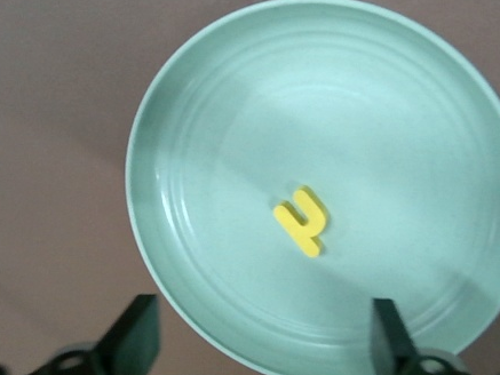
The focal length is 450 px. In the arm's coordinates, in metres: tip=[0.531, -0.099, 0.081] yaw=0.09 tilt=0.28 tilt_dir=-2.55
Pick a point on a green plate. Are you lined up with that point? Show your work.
Green plate: at (331, 96)
Going straight down, the gripper lands at: (308, 245)
Error right in the picture ≈ 0.012 m
Error up in the picture ≈ 0.077 m
Picture right, in the arm's axes = (cos(yaw), sin(yaw)) = (cos(0.09), sin(0.09)) = (0.996, 0.090)
Picture up, in the arm's axes = (-sin(yaw), cos(yaw)) = (-0.090, 0.996)
Move = error right × picture right + error up × picture up = 0.012 × (0.996, 0.090) + 0.077 × (-0.090, 0.996) = (0.005, 0.078) m
New position = tip + move = (0.531, -0.099) + (0.005, 0.078) = (0.536, -0.021) m
Distance to move = √(0.005² + 0.078²) = 0.078 m
Lined up (within 0.02 m)? 0.078 ≥ 0.02, so no
